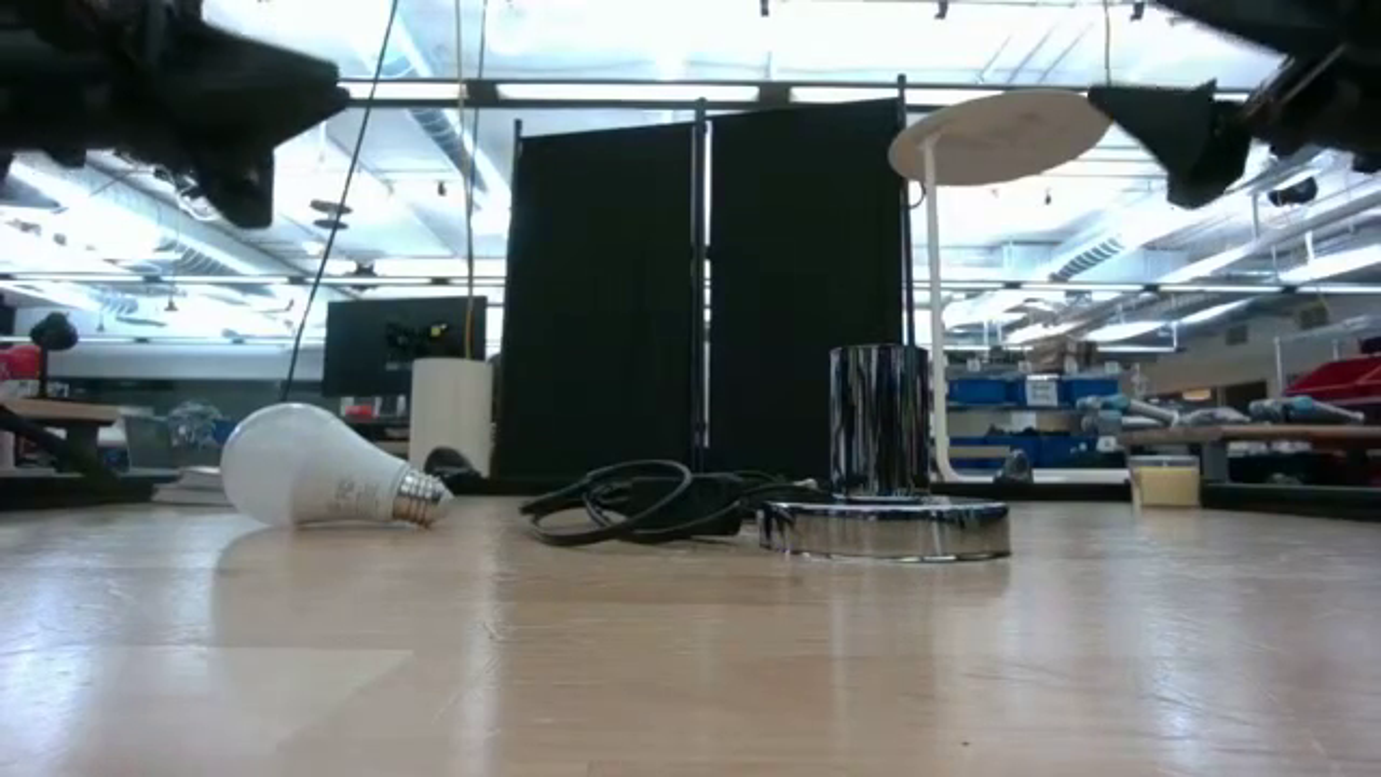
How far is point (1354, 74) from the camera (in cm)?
34.3
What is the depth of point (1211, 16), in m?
0.34
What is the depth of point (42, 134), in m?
0.34
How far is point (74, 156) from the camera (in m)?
0.36
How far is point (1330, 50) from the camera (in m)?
0.34
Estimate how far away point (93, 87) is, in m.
0.33
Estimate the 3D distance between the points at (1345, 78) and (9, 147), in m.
0.66
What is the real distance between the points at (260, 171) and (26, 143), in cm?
11.2
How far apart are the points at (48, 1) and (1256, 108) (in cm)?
57.7
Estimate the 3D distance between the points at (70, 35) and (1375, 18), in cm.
54.1
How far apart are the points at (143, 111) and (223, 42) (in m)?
0.06
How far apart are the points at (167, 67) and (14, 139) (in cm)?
9.5
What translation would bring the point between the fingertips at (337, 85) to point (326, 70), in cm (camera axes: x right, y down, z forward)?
0.1, -0.2, -1.2
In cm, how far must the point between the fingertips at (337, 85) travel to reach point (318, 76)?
1.5
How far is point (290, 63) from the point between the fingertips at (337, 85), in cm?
2.4
